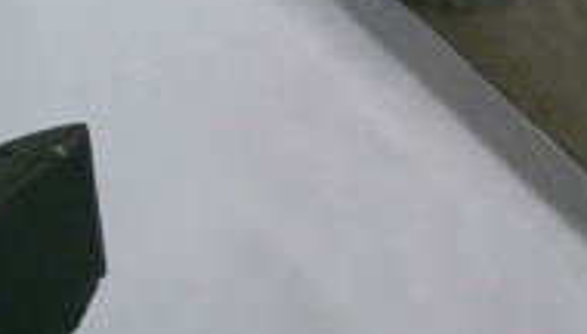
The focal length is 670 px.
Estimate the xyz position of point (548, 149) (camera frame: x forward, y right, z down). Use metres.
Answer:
(0.233, 0.092, -0.006)

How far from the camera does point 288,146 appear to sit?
23.9 cm

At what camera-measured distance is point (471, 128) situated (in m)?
0.239

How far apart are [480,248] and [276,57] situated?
0.103m

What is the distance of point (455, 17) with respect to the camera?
0.235 m

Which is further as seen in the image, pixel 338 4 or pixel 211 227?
pixel 338 4

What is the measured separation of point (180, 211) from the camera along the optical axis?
23.1 cm

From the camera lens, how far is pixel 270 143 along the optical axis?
9.45 inches

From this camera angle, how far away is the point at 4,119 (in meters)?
0.248

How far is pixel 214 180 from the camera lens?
0.235 meters

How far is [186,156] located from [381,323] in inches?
3.42

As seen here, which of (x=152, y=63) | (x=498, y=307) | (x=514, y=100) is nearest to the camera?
(x=498, y=307)

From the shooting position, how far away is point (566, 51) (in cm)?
19.6

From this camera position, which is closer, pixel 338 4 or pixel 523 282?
pixel 523 282

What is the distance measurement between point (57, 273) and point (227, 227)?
0.485 feet

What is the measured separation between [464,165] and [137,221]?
0.112 metres

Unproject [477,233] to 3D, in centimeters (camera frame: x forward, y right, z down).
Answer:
(22.2, 6.2, 2.2)

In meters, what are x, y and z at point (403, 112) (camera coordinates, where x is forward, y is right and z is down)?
(0.243, 0.041, -0.020)

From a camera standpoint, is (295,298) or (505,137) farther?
(505,137)

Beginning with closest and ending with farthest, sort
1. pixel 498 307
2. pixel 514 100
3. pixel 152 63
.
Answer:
pixel 498 307
pixel 514 100
pixel 152 63

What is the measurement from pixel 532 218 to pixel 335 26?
105mm

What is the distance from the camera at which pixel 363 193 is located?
0.756 feet
